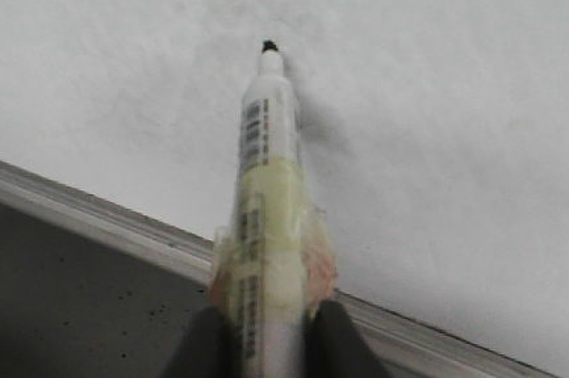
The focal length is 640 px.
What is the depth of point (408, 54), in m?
0.182
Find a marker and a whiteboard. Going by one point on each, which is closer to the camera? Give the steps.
Marker: at (264, 290), depth ≈ 11.6 cm
Whiteboard: at (66, 28), depth ≈ 22.6 cm
Compare the depths: 11.6 < 22.6
Answer: marker
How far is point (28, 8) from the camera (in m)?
0.229
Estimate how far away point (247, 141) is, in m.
0.150
